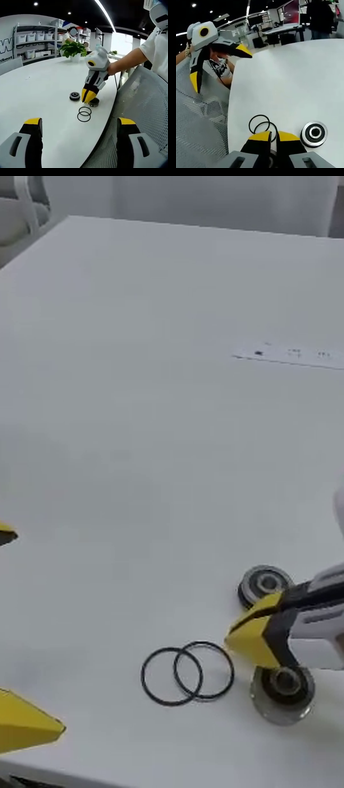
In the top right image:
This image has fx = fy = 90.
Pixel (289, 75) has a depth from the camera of 243 millimetres.
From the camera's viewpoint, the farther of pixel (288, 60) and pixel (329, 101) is pixel (288, 60).
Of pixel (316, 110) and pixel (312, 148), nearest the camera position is pixel (312, 148).
